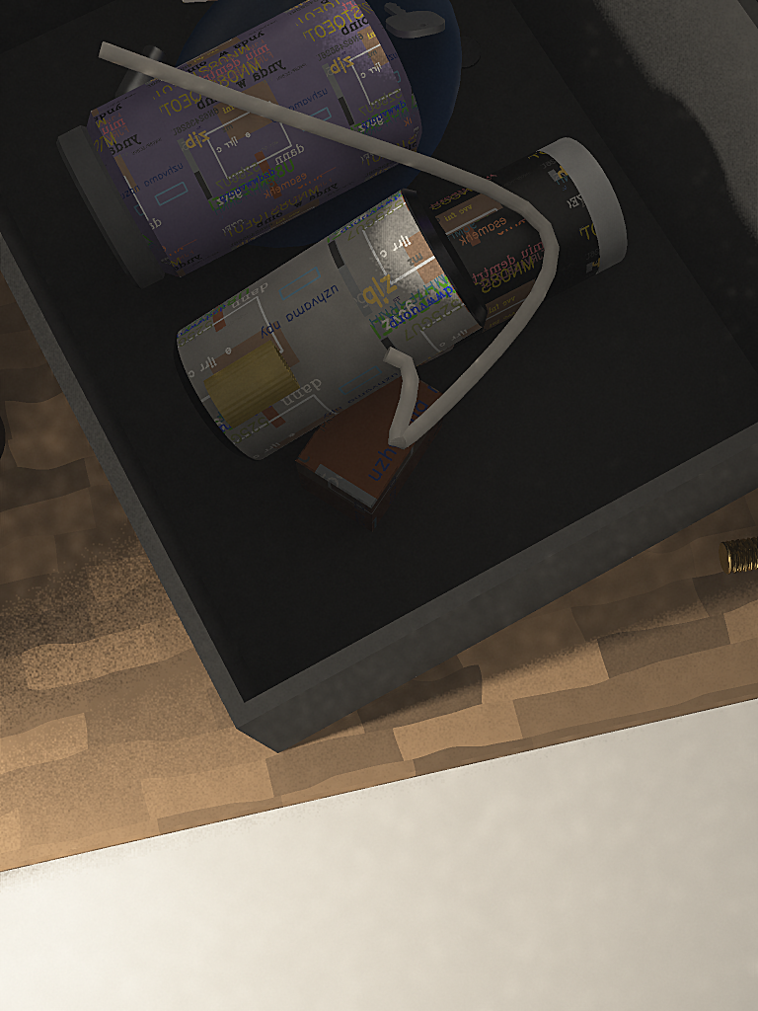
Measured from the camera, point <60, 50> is 0.661 m away.
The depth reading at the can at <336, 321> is 0.498 m.
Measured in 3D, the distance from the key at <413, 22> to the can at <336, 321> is 0.179 m.
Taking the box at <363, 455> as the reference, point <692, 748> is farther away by 0.703 m.
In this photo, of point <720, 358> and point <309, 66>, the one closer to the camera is point <309, 66>.
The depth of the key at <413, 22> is 0.584 m.
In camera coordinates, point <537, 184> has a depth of 0.570 m.
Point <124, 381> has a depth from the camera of 0.616 m.
